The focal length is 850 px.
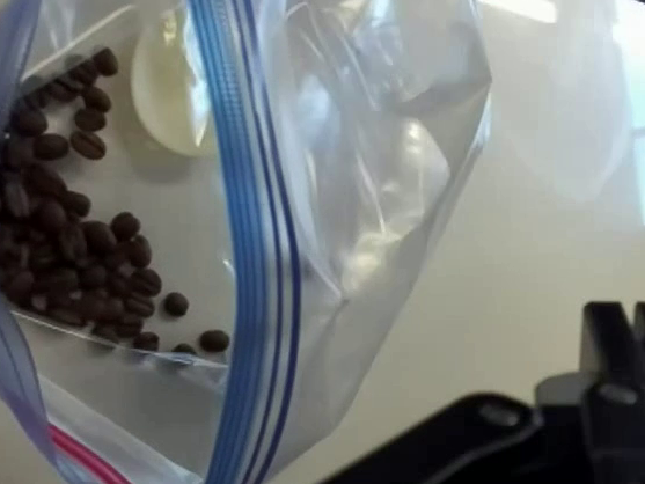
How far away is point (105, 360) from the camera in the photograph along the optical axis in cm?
28.5

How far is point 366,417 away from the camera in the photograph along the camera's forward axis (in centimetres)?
37.0

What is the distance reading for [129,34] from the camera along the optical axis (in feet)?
0.977

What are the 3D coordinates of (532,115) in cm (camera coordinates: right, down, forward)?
(12.6, -7.7, 50.1)

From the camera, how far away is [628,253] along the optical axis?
577mm

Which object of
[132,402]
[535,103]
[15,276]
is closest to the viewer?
[15,276]

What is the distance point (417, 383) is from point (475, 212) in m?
0.103

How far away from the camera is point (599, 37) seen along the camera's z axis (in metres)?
0.578

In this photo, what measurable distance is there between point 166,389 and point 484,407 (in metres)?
0.196

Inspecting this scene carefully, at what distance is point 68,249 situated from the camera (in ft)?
0.901

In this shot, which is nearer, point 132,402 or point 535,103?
point 132,402

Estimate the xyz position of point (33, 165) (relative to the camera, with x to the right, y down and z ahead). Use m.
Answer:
(-0.084, -0.023, 0.274)

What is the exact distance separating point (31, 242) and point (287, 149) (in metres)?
0.092

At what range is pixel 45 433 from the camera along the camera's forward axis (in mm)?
221

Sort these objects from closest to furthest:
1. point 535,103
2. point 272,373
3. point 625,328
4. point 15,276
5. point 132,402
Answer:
point 625,328 → point 272,373 → point 15,276 → point 132,402 → point 535,103

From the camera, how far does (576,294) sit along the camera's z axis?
1.692 feet

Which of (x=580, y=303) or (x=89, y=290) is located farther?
(x=580, y=303)

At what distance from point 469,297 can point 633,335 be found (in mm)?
289

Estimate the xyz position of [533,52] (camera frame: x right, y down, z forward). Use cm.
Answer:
(12.8, -11.6, 50.8)

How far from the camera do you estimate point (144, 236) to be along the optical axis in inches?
11.81

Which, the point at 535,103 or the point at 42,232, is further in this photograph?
the point at 535,103

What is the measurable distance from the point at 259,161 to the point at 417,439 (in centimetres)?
11.2

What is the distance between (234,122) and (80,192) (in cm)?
9.2
